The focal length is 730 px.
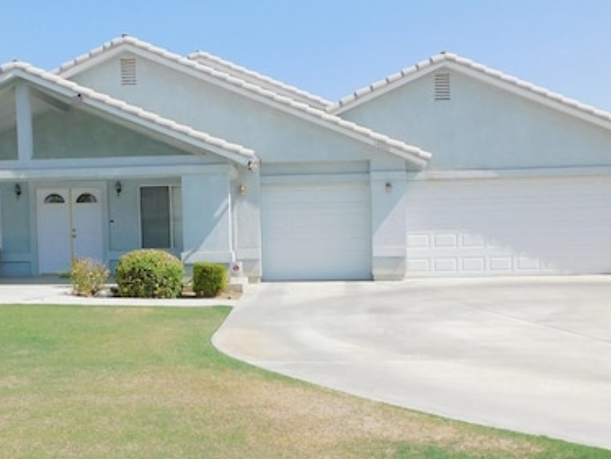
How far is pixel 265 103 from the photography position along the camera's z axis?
1831cm

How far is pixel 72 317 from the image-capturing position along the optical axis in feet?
37.8

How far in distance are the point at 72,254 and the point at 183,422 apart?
1461 cm

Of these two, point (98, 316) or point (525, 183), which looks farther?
point (525, 183)

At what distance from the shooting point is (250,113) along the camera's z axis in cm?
1844

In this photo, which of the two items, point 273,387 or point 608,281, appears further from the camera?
point 608,281

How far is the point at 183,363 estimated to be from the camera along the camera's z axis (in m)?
8.00

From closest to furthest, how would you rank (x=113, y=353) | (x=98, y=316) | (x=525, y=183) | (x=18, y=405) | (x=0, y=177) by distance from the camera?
1. (x=18, y=405)
2. (x=113, y=353)
3. (x=98, y=316)
4. (x=0, y=177)
5. (x=525, y=183)

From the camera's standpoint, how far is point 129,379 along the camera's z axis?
23.5 ft

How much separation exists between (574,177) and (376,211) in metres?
5.28

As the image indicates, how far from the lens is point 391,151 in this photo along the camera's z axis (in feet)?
58.5

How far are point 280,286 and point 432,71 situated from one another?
6915mm

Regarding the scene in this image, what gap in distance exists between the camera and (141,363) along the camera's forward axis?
26.2 feet

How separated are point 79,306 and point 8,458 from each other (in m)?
8.45

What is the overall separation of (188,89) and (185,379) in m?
12.9

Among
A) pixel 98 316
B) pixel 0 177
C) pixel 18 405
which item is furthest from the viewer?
pixel 0 177

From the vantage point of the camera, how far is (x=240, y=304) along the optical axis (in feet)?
45.8

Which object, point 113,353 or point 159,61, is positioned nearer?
point 113,353

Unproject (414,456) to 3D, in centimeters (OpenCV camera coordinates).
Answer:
(73, 153, 490)

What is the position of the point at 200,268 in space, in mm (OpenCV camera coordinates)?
(-2198, 815, 15073)

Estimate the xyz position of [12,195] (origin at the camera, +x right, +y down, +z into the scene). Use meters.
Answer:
(-7.88, -0.93, 19.25)

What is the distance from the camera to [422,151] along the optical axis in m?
18.9

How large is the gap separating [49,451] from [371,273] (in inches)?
547
